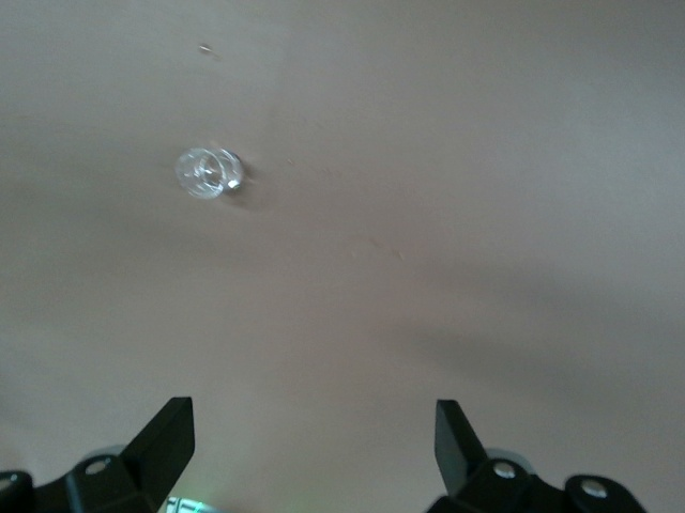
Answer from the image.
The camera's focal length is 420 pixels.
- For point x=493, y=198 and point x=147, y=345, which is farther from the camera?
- Point x=147, y=345
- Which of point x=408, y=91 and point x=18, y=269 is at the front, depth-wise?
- Point x=408, y=91
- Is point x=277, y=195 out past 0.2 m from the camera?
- Yep
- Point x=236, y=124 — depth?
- 0.450 m
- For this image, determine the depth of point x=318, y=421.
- 0.542 m
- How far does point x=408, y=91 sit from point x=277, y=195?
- 0.178 m
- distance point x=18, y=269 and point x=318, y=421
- 0.429 m
